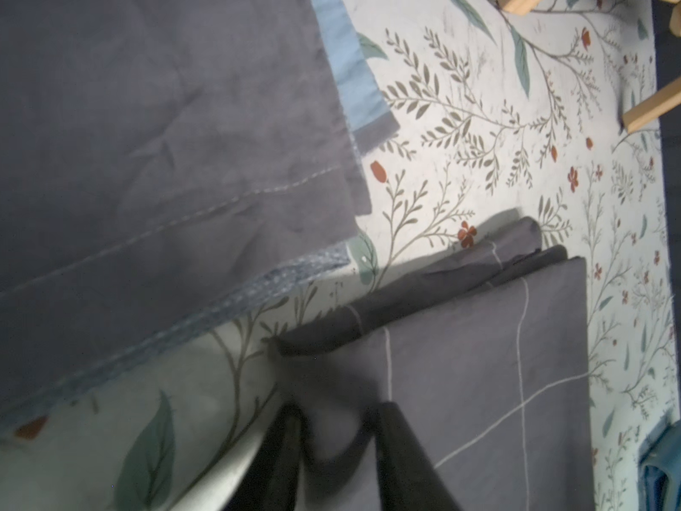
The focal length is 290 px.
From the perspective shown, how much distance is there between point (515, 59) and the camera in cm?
17.3

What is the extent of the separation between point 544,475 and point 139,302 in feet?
0.777

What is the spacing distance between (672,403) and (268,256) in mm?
500

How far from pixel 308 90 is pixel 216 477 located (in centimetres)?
11.7

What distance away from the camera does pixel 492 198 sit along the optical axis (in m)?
0.163

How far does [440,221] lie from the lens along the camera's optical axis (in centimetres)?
14.3

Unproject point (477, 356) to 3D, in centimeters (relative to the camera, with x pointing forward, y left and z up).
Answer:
(13.1, -6.2, -4.3)

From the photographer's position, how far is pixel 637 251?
0.915ft

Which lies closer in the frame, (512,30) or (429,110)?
(429,110)

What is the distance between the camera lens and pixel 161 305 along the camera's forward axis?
63 millimetres

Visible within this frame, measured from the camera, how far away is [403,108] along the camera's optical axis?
0.130m

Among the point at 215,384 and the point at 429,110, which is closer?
the point at 215,384

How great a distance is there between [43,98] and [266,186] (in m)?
0.047

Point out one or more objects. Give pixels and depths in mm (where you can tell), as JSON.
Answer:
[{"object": "easel legs", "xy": [679, 96]}, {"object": "checked pillowcase", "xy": [479, 353], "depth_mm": 132}]

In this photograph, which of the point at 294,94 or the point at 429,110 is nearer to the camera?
the point at 294,94

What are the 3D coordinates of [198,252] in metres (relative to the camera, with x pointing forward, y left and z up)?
(0.066, 0.033, 0.001)

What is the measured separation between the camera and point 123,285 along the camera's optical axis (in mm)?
60

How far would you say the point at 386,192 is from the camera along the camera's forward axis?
0.126 meters
